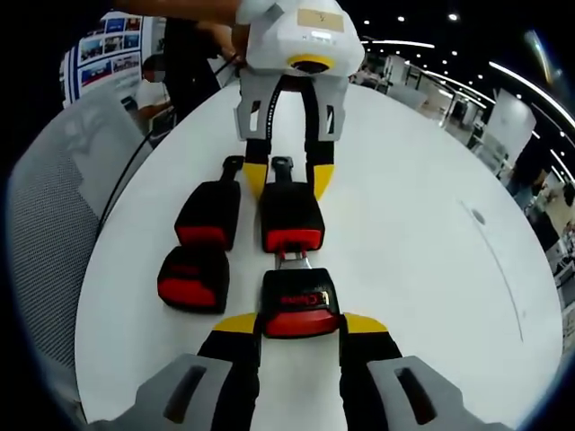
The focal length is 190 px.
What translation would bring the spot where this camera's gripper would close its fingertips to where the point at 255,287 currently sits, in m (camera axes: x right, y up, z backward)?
(-0.034, 0.010, -0.018)

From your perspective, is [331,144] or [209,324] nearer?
[209,324]

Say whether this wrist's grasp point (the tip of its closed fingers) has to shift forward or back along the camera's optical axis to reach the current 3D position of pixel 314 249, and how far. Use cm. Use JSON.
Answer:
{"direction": "forward", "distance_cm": 3.8}

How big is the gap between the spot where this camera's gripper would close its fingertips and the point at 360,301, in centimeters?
5.4

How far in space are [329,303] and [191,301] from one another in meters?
0.093

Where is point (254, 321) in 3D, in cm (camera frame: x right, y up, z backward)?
(-2.1, -5.3, -9.2)

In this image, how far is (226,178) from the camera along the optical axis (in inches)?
8.66

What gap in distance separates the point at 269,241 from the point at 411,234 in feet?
0.540

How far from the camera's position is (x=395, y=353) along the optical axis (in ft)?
0.190

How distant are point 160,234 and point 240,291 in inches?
4.30

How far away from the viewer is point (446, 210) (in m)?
0.234

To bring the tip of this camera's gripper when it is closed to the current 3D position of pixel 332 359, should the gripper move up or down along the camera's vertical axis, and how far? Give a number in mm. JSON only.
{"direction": "down", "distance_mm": 37}

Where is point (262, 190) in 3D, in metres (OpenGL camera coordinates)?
(-0.030, 0.032, -0.184)

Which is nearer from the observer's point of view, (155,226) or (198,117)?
(155,226)

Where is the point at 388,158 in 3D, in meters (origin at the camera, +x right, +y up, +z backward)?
(0.180, 0.122, -0.313)

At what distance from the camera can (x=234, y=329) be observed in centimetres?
8.2

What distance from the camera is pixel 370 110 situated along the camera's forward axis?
22.31 inches

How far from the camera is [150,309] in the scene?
11.6cm

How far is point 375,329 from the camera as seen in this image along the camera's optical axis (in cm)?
7.7

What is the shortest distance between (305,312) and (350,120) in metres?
0.484

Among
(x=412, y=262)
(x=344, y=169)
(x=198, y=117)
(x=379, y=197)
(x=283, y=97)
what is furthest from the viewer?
(x=283, y=97)

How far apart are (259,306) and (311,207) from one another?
9.2cm

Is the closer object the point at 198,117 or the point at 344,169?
the point at 344,169

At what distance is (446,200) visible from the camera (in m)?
0.252

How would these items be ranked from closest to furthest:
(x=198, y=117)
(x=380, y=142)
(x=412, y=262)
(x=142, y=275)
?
(x=142, y=275) < (x=412, y=262) < (x=380, y=142) < (x=198, y=117)

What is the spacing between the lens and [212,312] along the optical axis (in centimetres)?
12.0

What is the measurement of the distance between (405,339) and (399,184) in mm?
223
